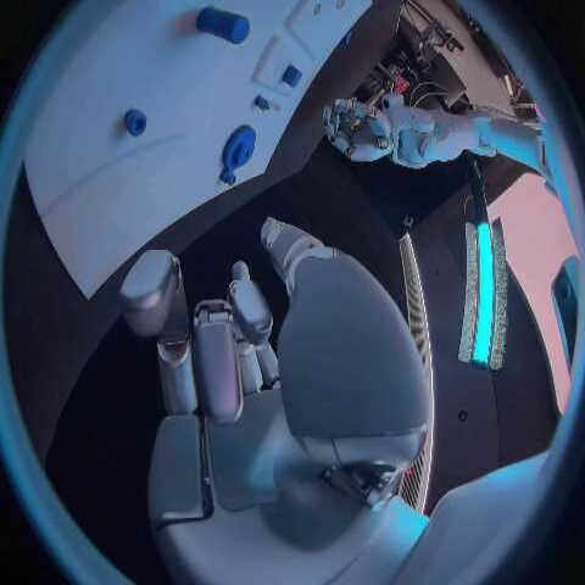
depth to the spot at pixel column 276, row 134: 27.7 cm
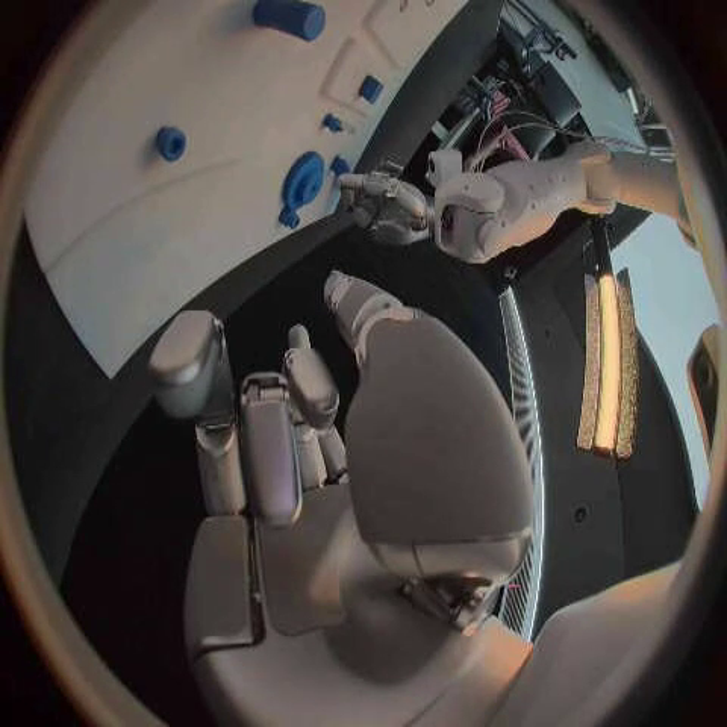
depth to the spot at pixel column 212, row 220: 12.8 cm
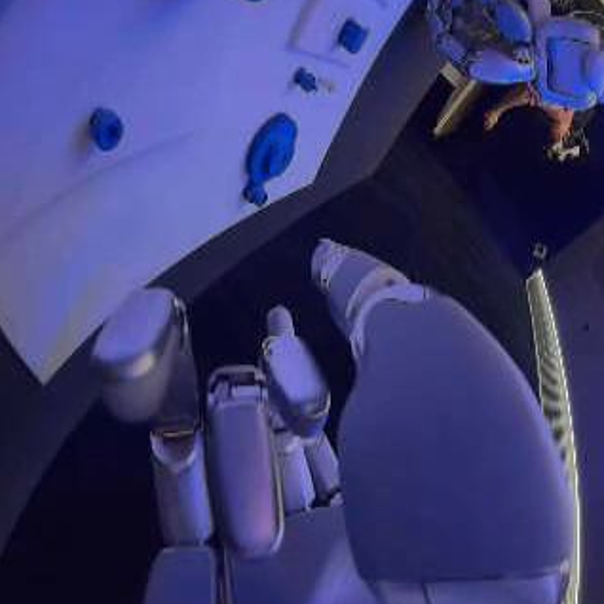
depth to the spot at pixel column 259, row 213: 34.2 cm
